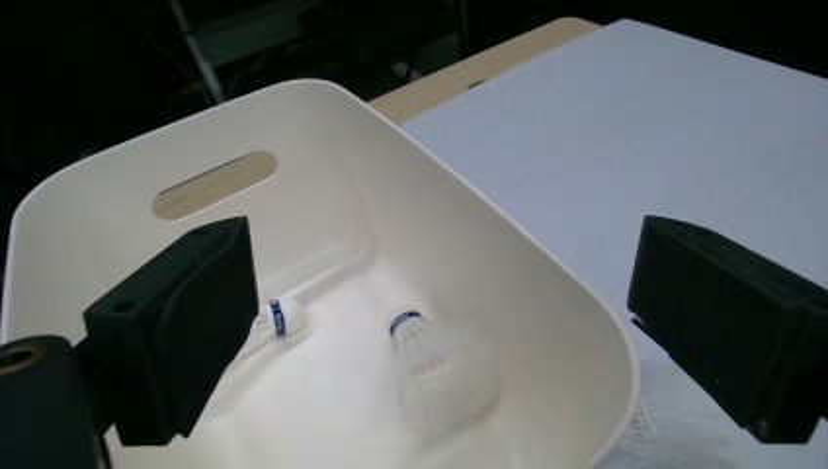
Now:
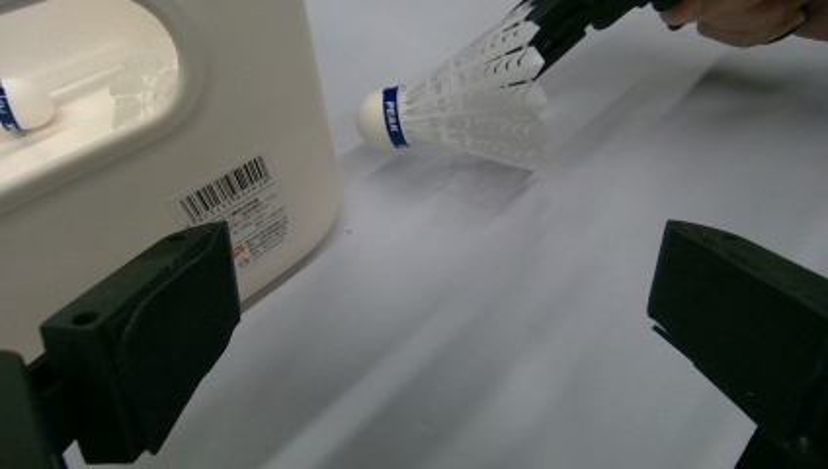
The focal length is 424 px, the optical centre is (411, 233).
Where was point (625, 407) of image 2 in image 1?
out of view
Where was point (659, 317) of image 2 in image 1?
on the gripper
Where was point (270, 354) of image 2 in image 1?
out of view
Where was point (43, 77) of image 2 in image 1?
[288, 274]
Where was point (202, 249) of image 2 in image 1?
on the gripper
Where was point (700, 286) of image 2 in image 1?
on the gripper
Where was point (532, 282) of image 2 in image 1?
out of view
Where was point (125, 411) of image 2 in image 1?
on the gripper
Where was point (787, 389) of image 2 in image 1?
on the gripper
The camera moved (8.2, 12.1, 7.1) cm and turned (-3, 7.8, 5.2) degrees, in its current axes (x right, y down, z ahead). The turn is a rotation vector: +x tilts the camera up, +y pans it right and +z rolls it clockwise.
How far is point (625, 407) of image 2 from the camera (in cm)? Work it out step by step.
In image 1: out of view, so can't triangulate
Depth by eye ≈ 13.0 cm
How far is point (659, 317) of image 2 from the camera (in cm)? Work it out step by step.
In image 1: it moves with the camera, so can't triangulate
Depth by eye ≈ 8.6 cm
